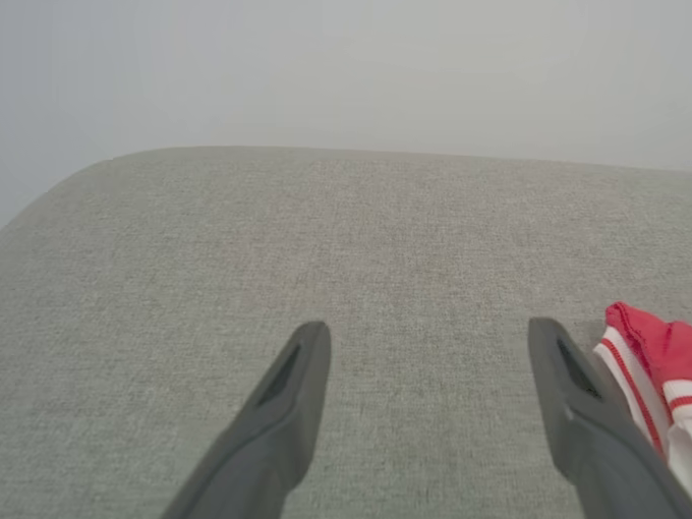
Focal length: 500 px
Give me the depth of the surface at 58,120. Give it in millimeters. Around 637 mm.
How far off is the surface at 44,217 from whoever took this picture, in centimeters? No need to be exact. Around 36 cm.
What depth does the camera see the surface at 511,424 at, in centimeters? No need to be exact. Around 19 cm.
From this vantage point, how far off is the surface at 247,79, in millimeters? Around 573 mm.
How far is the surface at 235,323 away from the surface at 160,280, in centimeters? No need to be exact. Around 6 cm.
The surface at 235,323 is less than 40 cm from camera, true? Yep.
